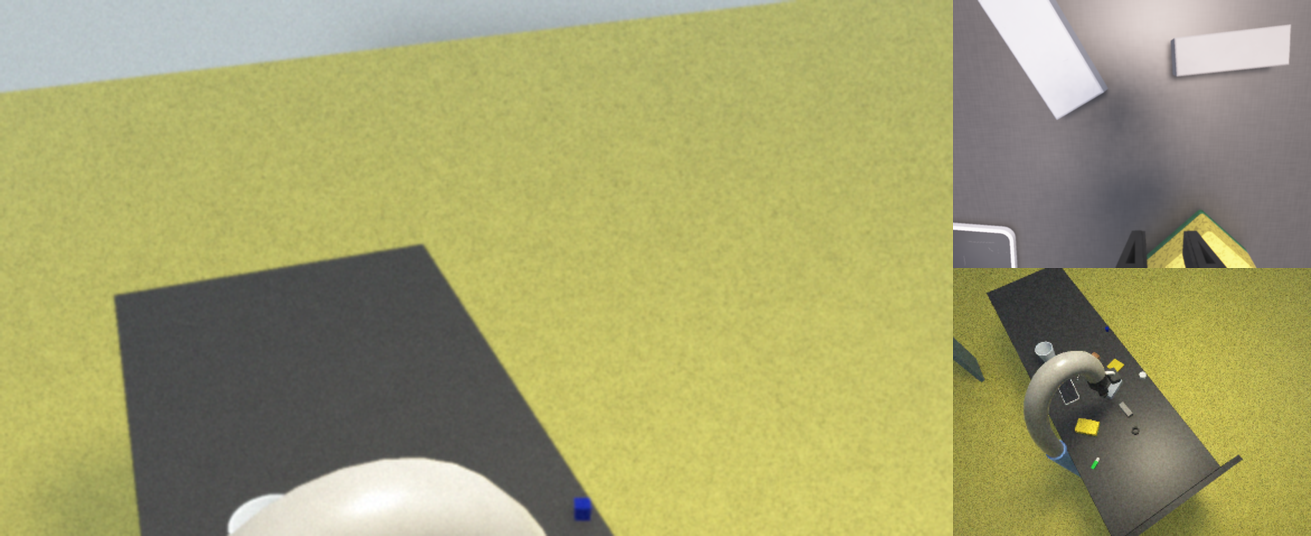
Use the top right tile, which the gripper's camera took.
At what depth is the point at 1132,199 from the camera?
0.239 metres

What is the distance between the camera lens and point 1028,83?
8.43 inches

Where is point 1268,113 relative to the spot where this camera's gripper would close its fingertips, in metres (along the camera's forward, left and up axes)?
(0.125, -0.099, 0.053)

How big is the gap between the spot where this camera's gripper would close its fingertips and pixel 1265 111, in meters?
0.167

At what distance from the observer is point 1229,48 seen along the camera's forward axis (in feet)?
0.584

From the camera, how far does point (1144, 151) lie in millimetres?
226

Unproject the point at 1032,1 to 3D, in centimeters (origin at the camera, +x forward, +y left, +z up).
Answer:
(17.2, 6.4, 8.5)

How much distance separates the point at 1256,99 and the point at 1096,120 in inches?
5.11

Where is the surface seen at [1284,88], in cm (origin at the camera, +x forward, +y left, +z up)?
(20.9, -11.9, 3.6)

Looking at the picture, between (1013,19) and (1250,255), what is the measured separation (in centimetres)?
27.8

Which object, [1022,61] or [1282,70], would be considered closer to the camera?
[1022,61]

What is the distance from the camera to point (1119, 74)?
210 millimetres

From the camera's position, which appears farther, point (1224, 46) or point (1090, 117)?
point (1090, 117)

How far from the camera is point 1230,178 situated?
231 millimetres

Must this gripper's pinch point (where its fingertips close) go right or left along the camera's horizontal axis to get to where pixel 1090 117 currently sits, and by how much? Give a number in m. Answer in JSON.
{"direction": "left", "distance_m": 0.045}

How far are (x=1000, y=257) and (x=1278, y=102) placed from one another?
0.281m

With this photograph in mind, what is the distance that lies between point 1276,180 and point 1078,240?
18.6 cm

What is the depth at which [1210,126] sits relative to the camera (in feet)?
0.718

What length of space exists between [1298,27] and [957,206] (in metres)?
0.323

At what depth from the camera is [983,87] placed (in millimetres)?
216

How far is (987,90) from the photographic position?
217 mm

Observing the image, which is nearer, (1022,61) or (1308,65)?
(1022,61)

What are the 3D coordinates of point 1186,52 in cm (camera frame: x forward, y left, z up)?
(17.9, -3.7, 5.5)

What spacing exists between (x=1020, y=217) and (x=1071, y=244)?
5.4 centimetres
